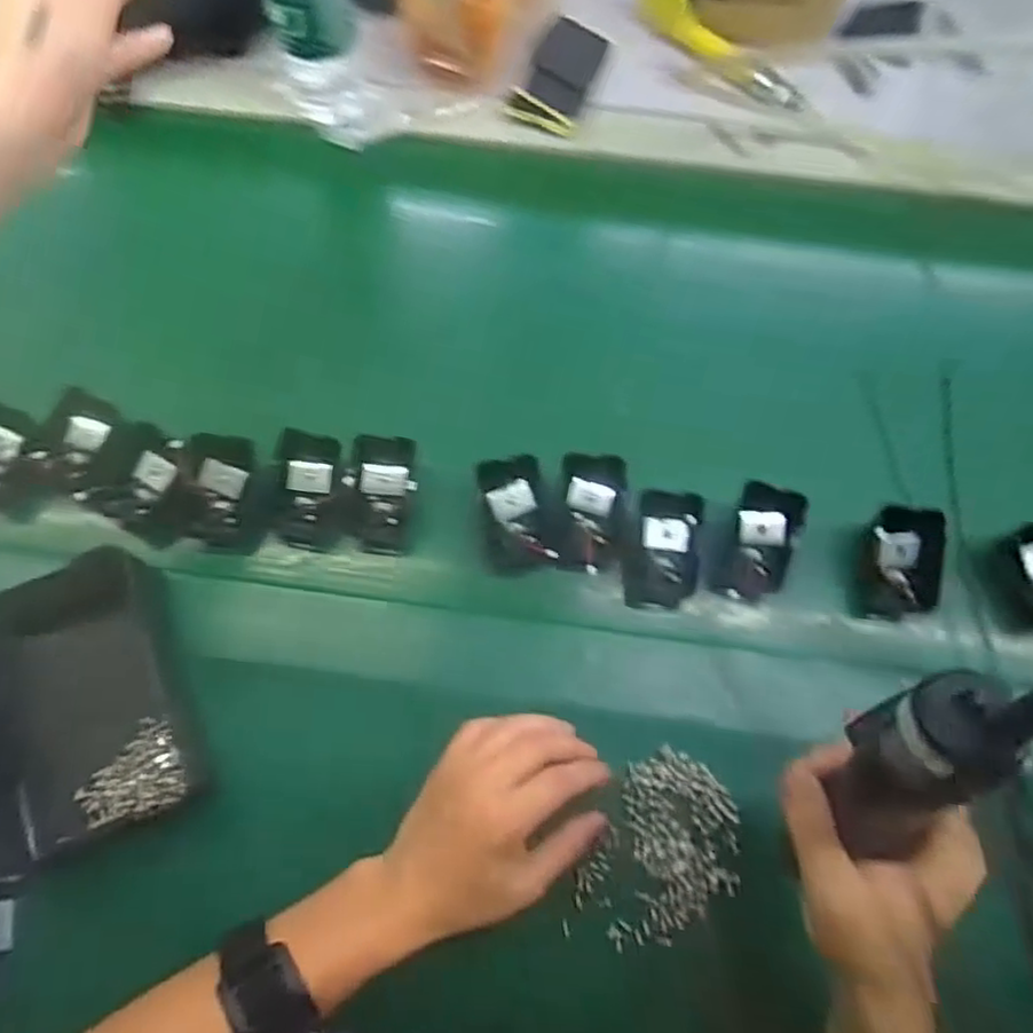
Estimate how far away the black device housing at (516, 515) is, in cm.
51.8
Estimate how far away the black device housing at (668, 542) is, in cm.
51.6
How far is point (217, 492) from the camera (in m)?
0.508
